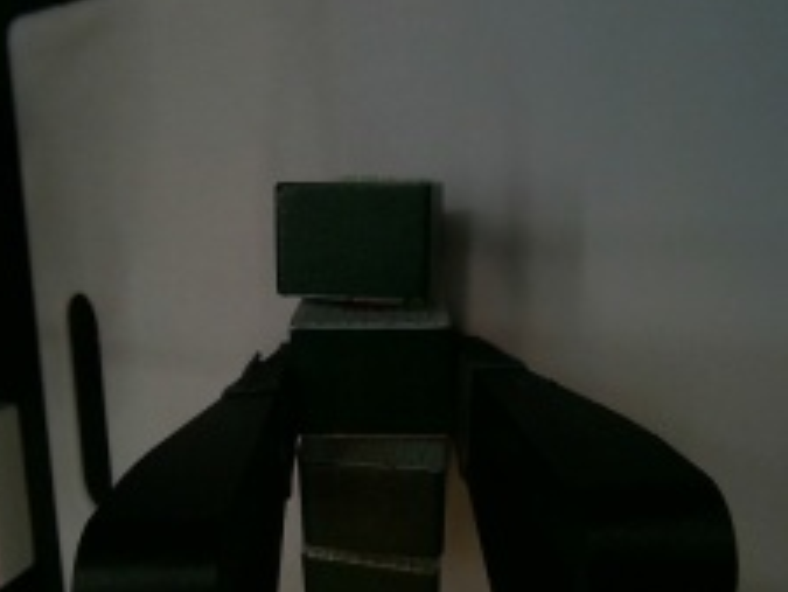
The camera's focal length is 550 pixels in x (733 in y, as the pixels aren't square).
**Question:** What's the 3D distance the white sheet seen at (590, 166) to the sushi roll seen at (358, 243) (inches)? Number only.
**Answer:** 3.0

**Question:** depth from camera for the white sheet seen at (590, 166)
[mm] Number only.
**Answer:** 155

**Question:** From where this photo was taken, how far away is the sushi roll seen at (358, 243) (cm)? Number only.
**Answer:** 12.5

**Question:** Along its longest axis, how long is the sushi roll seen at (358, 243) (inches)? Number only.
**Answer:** 1.4

